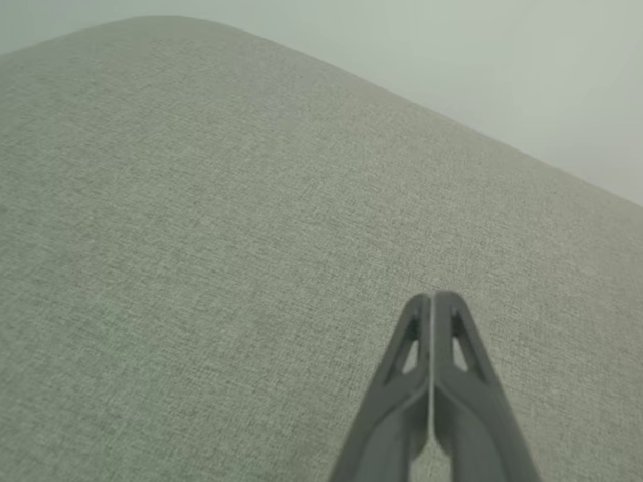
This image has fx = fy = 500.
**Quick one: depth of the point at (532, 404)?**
about 202 mm

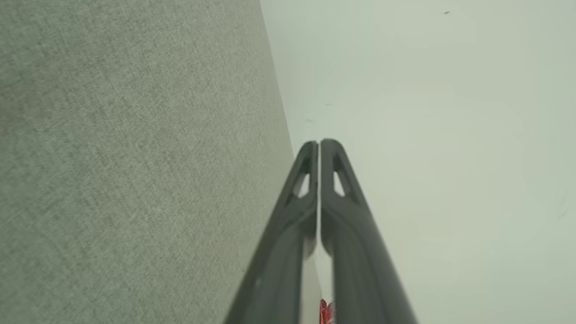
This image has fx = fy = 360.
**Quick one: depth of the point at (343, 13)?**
about 433 mm

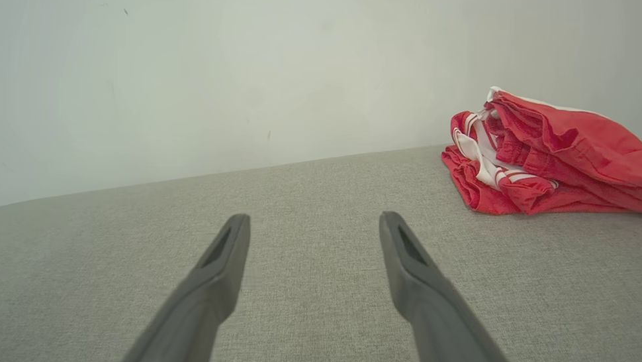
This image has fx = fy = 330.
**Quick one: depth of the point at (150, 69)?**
about 596 mm

